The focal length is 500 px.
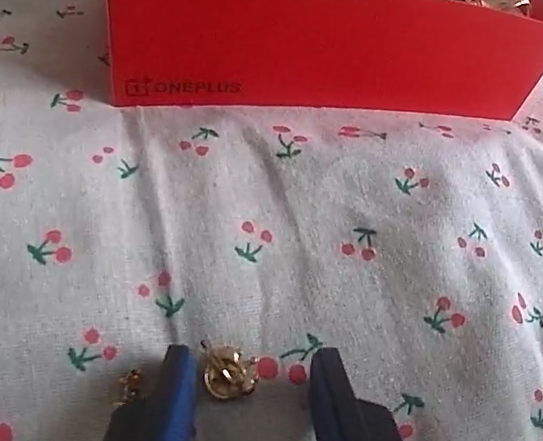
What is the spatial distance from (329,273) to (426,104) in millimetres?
94

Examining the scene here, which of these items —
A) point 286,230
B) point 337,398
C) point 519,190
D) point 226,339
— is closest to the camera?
point 337,398

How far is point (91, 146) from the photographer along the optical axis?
147mm

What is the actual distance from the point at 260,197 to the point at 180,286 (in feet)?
0.128

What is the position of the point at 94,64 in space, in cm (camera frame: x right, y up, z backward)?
(-6.6, 5.9, -17.3)

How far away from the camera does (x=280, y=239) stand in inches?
5.61

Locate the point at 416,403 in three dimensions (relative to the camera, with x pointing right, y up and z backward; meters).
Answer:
(0.038, -0.047, -0.119)

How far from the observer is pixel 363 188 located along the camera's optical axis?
159mm

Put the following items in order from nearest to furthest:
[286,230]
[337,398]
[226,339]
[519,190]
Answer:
[337,398]
[226,339]
[286,230]
[519,190]

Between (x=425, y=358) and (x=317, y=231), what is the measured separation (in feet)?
0.158

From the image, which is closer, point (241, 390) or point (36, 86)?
point (241, 390)

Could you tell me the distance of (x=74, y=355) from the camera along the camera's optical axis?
109 mm

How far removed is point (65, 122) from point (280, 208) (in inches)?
2.97

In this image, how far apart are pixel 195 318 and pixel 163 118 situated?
7.3 cm

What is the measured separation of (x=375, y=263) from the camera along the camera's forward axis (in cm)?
14.4

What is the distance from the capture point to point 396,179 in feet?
0.535

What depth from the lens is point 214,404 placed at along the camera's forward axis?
11.1cm

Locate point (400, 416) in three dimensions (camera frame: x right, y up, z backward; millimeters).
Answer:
(33, -49, -117)

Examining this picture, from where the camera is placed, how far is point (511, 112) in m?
0.205

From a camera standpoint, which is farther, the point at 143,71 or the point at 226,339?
the point at 143,71

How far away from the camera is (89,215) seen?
132 millimetres

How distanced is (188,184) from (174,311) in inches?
1.64

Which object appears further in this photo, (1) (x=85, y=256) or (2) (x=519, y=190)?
(2) (x=519, y=190)
